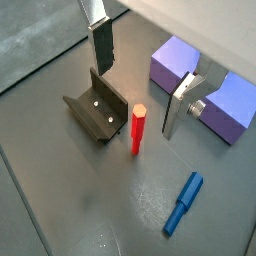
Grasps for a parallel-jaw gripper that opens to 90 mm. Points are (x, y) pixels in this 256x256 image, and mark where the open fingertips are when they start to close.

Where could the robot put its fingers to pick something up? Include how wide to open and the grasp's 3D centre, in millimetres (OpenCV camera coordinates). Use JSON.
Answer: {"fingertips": [[125, 123], [150, 128]], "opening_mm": 43, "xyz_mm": [22, -2, 269]}

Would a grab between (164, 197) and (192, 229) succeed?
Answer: Yes

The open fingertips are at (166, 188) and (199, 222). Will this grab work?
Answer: Yes

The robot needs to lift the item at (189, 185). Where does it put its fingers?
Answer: [[172, 192], [193, 215]]

